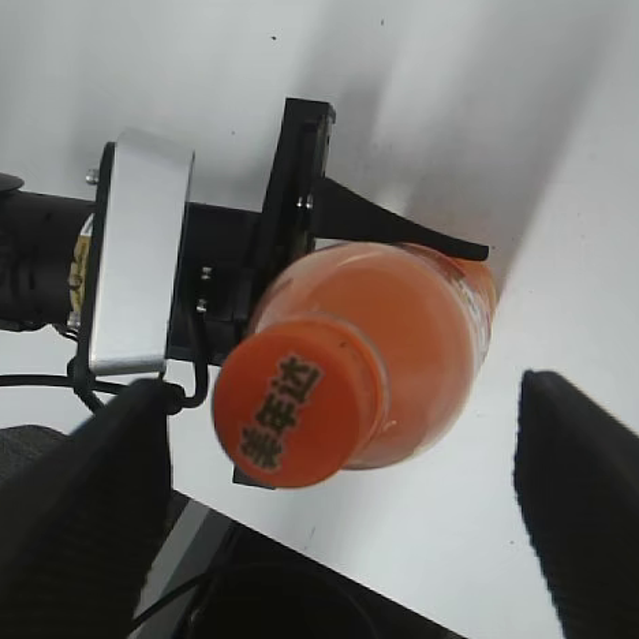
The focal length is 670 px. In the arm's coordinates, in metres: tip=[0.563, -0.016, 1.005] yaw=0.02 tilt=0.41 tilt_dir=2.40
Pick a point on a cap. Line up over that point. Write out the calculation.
Cap: pixel (301, 403)
Going straight down, the gripper lands at: (345, 426)
Gap right in the picture ~ -0.007 m
Gap up in the picture ~ 0.005 m
Picture right, in the arm's axes = (cos(yaw), sin(yaw)) = (cos(0.02), sin(0.02)) = (1.000, 0.020)
Picture up, in the arm's axes = (-sin(yaw), cos(yaw)) = (-0.020, 1.000)
Move = gap right * picture right + gap up * picture up = -0.007 * (1.000, 0.020) + 0.005 * (-0.020, 1.000) = (-0.007, 0.005) m
Target = tip + move = (0.563, -0.016) + (-0.007, 0.005) = (0.556, -0.011) m
Length of the move = sqrt((-0.007)**2 + 0.005**2) = 0.009 m
Lined up to begin with (within 0.02 m)? 0.009 < 0.02, so yes
